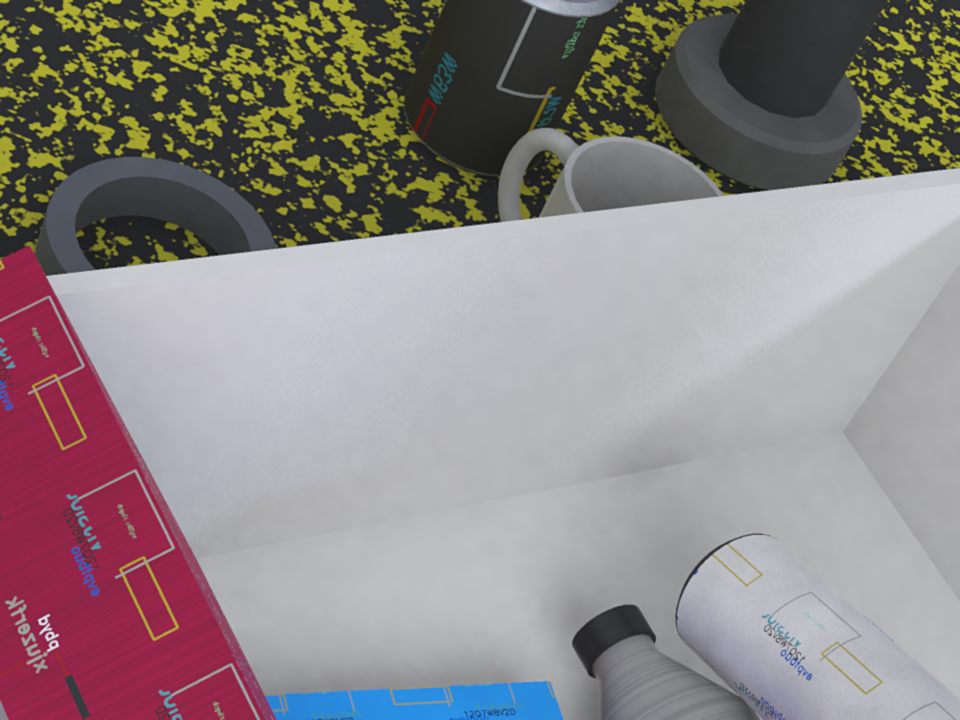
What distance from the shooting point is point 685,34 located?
119.0 cm

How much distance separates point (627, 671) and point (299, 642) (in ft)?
0.412

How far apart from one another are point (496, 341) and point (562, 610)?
132mm

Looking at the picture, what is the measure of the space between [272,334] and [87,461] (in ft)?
0.616

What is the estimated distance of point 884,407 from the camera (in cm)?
104.4

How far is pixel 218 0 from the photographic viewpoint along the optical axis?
1.131 metres

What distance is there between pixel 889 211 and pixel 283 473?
26.7cm

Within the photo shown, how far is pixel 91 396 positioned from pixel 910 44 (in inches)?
31.65

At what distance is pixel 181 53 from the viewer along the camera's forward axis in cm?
109.5

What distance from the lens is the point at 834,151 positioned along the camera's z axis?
117.1 centimetres

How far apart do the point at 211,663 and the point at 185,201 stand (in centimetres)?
45.4

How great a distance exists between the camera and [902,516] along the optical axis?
1043 mm

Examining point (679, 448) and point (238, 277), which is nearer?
point (238, 277)

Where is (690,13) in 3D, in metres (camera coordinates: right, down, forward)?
(0.116, -0.191, 1.266)

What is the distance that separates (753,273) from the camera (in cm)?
91.7

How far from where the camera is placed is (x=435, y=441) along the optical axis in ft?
2.966

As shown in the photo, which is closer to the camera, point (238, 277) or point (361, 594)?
point (238, 277)

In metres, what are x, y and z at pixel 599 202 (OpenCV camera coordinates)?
(0.053, -0.070, 1.029)

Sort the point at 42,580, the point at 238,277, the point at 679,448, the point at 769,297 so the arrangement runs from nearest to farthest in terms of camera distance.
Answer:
the point at 42,580 → the point at 238,277 → the point at 769,297 → the point at 679,448

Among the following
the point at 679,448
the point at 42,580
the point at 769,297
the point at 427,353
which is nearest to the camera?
the point at 42,580

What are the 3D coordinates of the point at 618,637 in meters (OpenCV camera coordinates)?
(0.053, 0.105, 0.875)

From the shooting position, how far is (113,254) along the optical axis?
3.245 ft
